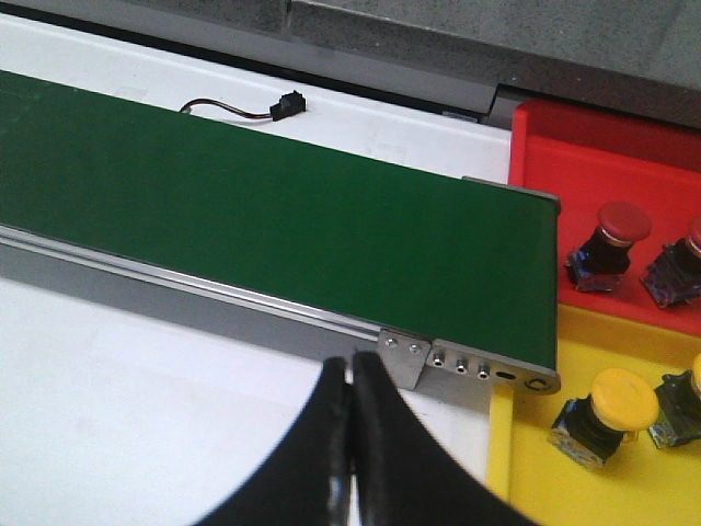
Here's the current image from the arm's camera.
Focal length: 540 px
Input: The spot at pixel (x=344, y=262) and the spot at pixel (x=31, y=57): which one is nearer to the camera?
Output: The spot at pixel (x=344, y=262).
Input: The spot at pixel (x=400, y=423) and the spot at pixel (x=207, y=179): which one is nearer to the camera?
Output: The spot at pixel (x=400, y=423).
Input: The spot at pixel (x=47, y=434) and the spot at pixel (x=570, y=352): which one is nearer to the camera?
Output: The spot at pixel (x=47, y=434).
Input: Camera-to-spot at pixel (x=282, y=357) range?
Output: ~39.6 centimetres.
